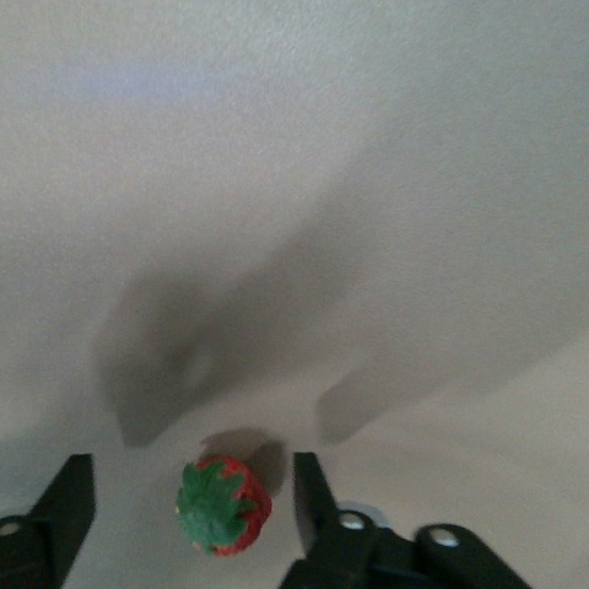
Input: gripper aperture needed for the strawberry located at (223, 503)? (in centimeters)
Output: 2.8 centimetres
Input: Camera distance of the strawberry located at (223, 503)? (in centimeters)
Output: 14.7 centimetres
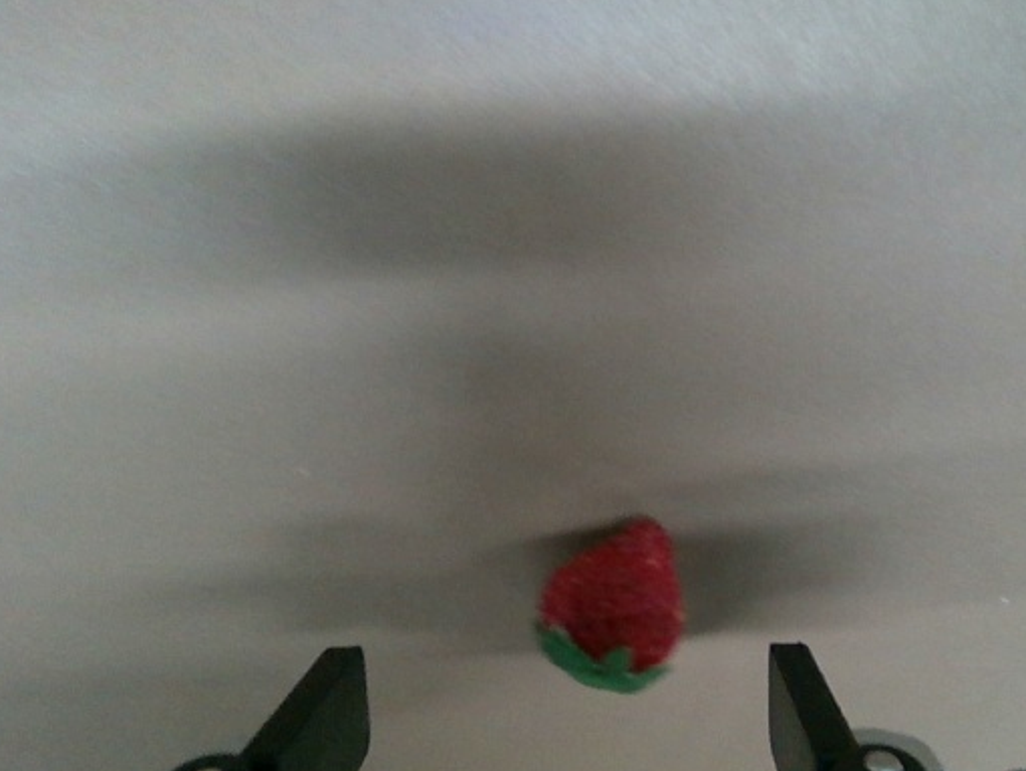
Input: Camera distance of the strawberry located at (608, 627)? (in centimeters)
Output: 16.9 centimetres
